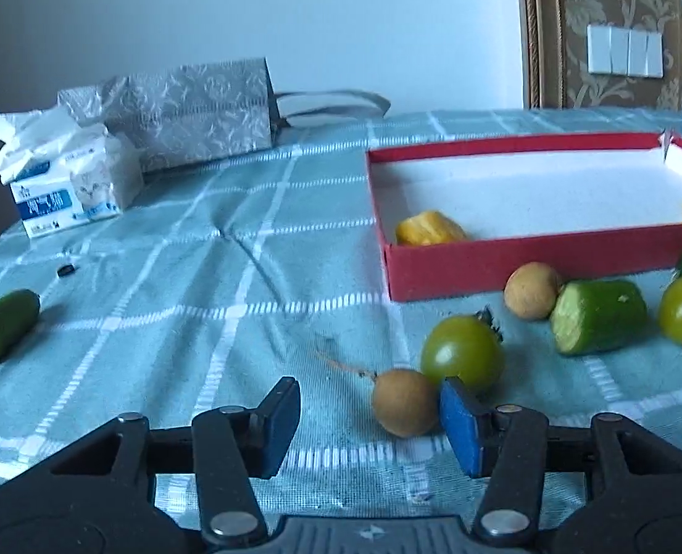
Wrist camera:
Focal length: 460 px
Hey, which is nearer the camera, point [2, 362] or point [535, 494]?
A: point [535, 494]
B: point [2, 362]
Answer: A: point [535, 494]
Depth of point [614, 355] from the viewer?
A: 18.8 centimetres
B: 5.8 centimetres
C: 10.4 centimetres
D: 3.2 centimetres
Answer: A: 18.8 centimetres
the depth at point [323, 150]?
A: 53.0 centimetres
B: 114.5 centimetres
C: 24.6 centimetres
Answer: A: 53.0 centimetres
Point [215, 235] and point [476, 272]: which one is nearer to the camera?
A: point [476, 272]
B: point [215, 235]
Answer: A: point [476, 272]
